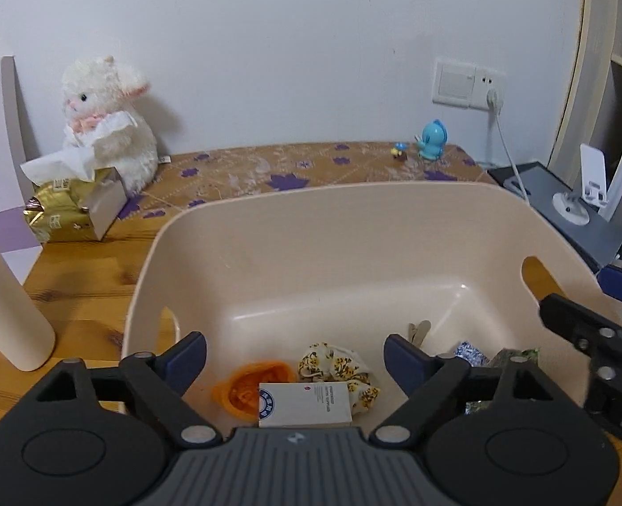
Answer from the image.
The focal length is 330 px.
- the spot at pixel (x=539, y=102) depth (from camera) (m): 0.564
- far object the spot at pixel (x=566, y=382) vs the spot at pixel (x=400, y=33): spot at pixel (x=400, y=33)
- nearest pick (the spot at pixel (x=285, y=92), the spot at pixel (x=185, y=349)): spot at pixel (x=185, y=349)
